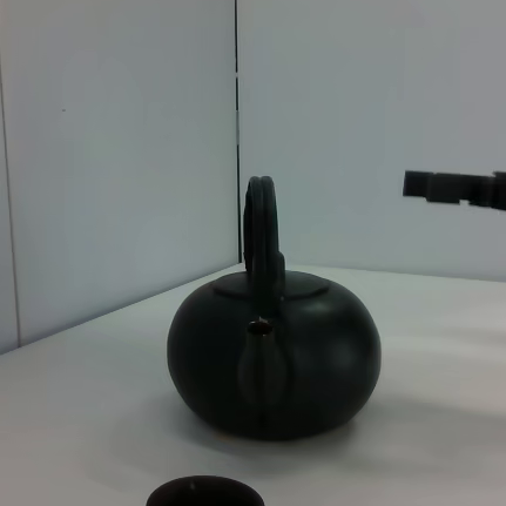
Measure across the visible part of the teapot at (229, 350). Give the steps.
Actual span: about 11.8 cm
Edge pixels: (177, 390), (327, 279)
Apparent span = sqrt((327 - 177)^2 + (390 - 279)^2) = 187 px
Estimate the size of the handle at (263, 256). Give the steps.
Actual span: about 8.5 cm
Edge pixels: (253, 177), (271, 316)
Apparent span = sqrt((271 - 253)^2 + (316 - 177)^2) = 140 px
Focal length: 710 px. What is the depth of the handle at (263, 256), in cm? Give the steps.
Depth = focal length * actual span / apparent span = 710 * 8.5 / 140 = 43.1 cm
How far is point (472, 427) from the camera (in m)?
0.442
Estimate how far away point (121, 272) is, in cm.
77.8
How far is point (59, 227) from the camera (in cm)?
69.3
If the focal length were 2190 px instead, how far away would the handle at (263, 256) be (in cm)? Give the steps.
Depth = focal length * actual span / apparent span = 2190 * 8.5 / 140 = 133.0 cm
